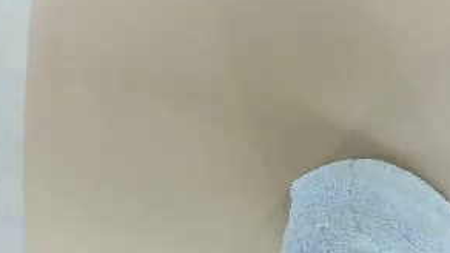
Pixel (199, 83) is 0.0 cm above the work surface.
